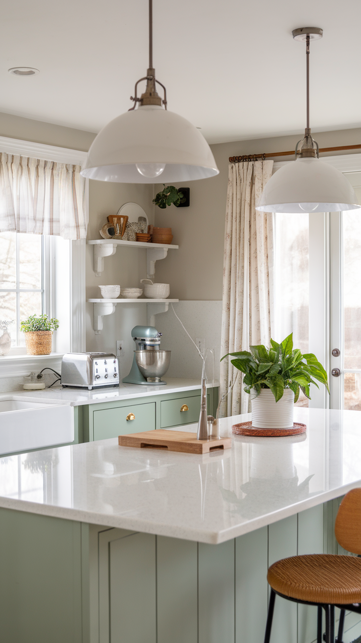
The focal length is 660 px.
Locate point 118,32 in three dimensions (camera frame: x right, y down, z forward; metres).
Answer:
(-0.25, -1.19, 2.71)

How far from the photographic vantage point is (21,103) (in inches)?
144

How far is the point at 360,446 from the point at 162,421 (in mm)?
1802

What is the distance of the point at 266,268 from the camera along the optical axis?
14.4 ft

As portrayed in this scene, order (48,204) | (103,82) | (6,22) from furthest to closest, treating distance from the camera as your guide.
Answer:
1. (48,204)
2. (103,82)
3. (6,22)

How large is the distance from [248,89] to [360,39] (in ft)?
2.50

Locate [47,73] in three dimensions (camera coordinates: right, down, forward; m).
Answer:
(-0.65, -1.20, 3.19)

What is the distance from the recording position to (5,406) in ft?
12.1

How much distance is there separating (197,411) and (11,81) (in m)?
2.28

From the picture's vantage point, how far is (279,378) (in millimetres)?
2582

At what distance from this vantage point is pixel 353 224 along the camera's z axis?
166 inches

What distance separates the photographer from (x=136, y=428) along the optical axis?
3.84 m

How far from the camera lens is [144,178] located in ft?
6.30

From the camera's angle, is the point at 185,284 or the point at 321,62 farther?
the point at 185,284

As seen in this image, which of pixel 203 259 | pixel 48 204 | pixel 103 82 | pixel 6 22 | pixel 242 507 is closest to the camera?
pixel 242 507

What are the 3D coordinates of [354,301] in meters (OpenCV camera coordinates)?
(1.12, -0.13, 4.23)

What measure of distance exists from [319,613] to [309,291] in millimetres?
2589

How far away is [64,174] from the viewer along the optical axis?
415 cm

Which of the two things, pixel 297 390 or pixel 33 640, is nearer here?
pixel 33 640

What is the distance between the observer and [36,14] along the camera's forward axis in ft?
8.38

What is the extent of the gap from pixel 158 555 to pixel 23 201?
2.69 meters

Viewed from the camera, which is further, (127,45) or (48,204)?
(48,204)

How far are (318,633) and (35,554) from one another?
988 millimetres
